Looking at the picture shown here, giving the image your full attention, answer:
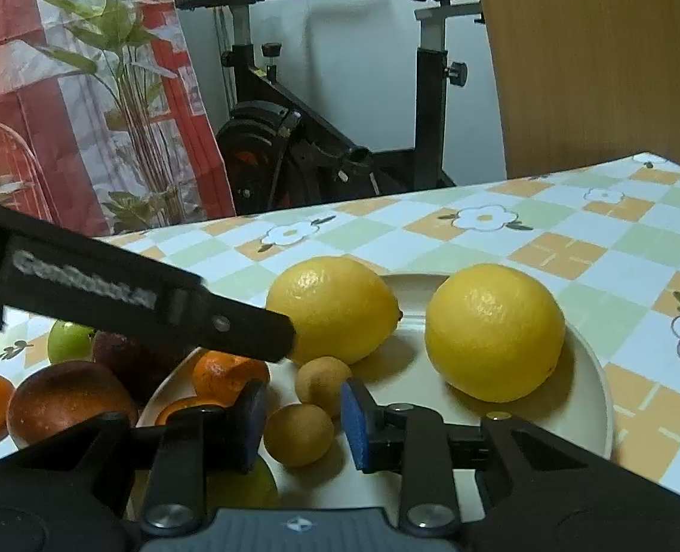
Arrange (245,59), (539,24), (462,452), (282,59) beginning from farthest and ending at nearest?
(282,59), (245,59), (539,24), (462,452)

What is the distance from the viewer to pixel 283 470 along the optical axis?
16.9 cm

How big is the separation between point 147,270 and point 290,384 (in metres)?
0.137

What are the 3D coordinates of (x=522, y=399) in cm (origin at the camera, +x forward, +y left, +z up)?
(17.2, -7.8, -5.1)

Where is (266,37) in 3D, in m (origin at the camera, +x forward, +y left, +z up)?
(1.394, 0.242, 0.838)

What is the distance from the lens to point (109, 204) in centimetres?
99.4

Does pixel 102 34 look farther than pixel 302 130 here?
No

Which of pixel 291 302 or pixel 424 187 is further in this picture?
pixel 424 187

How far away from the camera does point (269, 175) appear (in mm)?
1255

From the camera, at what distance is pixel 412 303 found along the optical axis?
9.53 inches

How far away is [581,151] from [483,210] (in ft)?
0.765

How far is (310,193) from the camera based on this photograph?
4.045ft

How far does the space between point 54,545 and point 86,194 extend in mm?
1094

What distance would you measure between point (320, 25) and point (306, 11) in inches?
2.95

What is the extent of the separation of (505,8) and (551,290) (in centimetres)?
39.6

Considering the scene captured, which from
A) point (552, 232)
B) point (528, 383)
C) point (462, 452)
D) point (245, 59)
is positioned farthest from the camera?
point (245, 59)

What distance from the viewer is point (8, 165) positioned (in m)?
0.769

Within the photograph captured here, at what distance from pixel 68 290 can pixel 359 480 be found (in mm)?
129

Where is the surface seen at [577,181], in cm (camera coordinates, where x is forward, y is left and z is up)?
(40.4, -24.5, 9.6)

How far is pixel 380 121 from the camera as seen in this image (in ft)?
4.301

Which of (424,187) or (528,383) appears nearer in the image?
(528,383)

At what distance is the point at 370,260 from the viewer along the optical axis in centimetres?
33.7

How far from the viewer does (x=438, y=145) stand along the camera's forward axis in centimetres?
95.4
